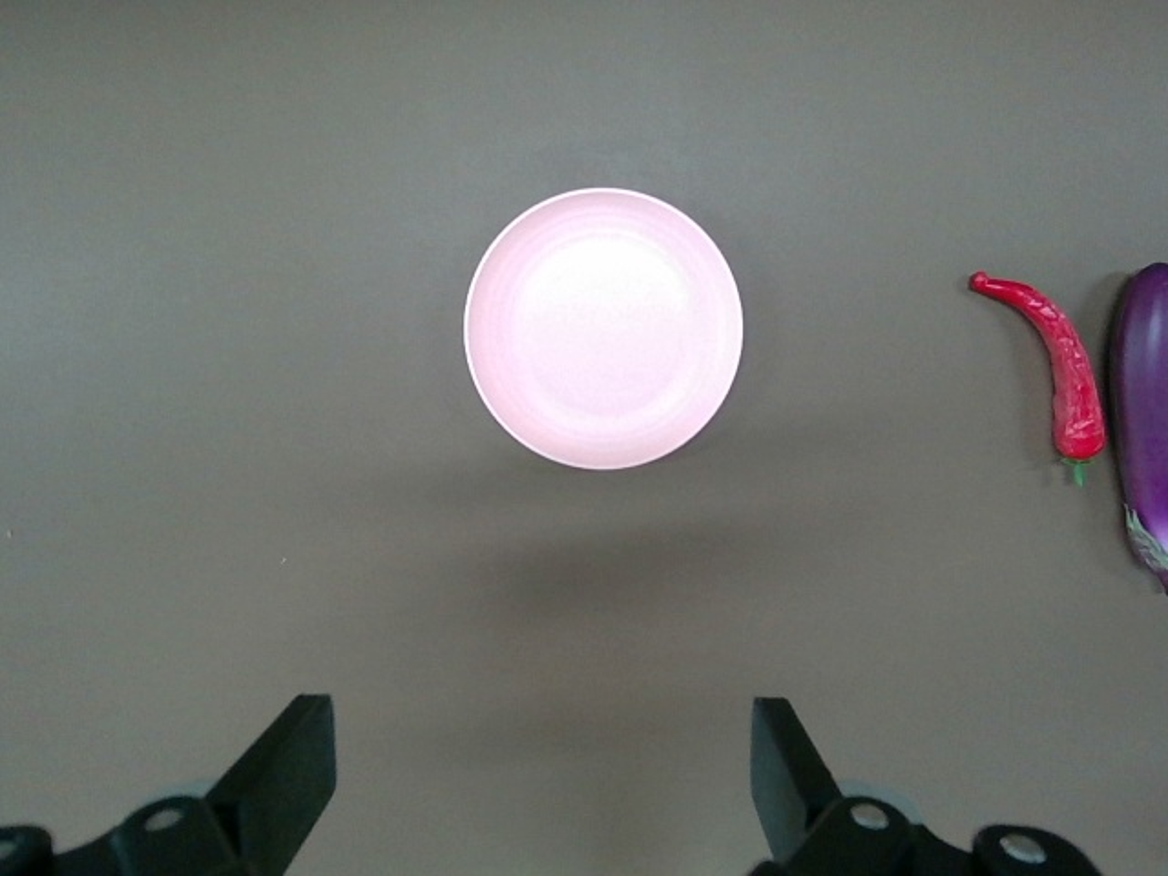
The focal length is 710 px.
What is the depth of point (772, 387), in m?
0.527
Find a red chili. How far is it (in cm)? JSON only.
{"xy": [1057, 356], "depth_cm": 50.8}
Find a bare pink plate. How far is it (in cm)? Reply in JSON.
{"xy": [603, 329], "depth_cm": 51.5}
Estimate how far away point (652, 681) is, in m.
0.570
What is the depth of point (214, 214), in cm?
51.4
